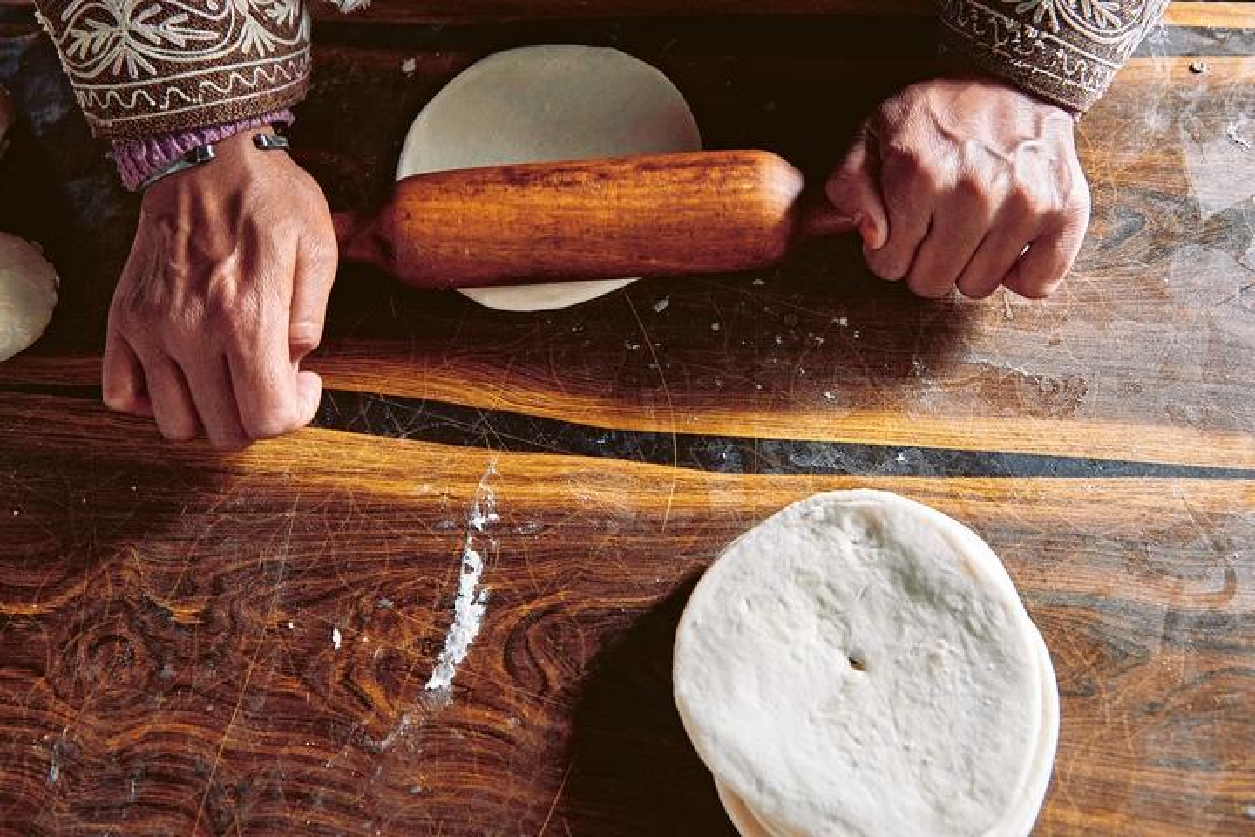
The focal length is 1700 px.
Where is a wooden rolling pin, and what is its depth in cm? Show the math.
Location: (591, 222)
Edge pixels: (337, 236), (846, 218)
Span in pixels = sqrt((846 - 337)**2 + (236 - 218)**2) = 509 px
Actual span ~ 25.2 cm
Distance from the camera = focal length * actual span / span in pixels = 1700 * 25.2 / 509 = 84.2 cm
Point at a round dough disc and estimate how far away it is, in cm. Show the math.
Location: (548, 129)
Edge pixels: (398, 178), (673, 88)
Span in pixels = sqrt((673 - 398)**2 + (178 - 88)**2) = 289 px
Actual span ~ 15.9 cm
Distance from the camera = focal length * actual span / span in pixels = 1700 * 15.9 / 289 = 93.5 cm
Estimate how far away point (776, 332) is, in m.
0.888
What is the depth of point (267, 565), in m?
0.865
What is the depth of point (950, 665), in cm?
76.4
